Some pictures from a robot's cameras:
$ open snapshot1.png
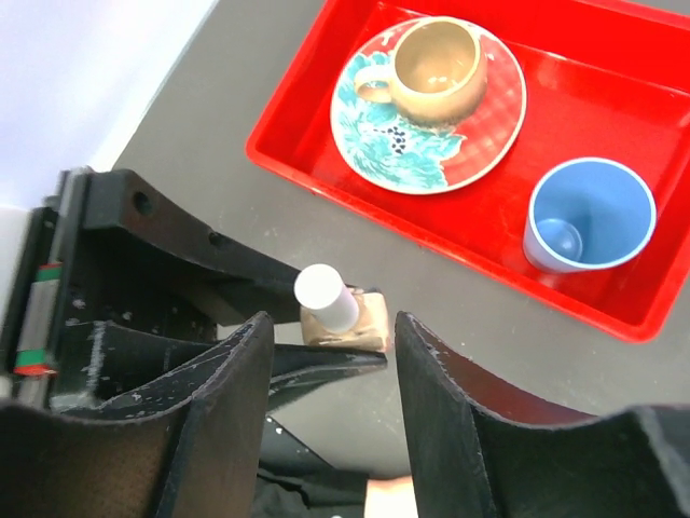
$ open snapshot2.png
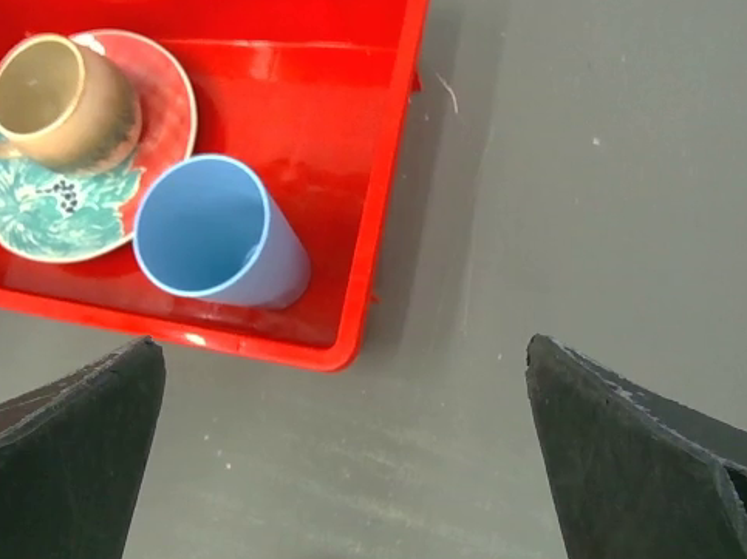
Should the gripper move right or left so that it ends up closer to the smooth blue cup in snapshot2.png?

Left

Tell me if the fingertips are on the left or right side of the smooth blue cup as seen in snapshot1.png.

Left

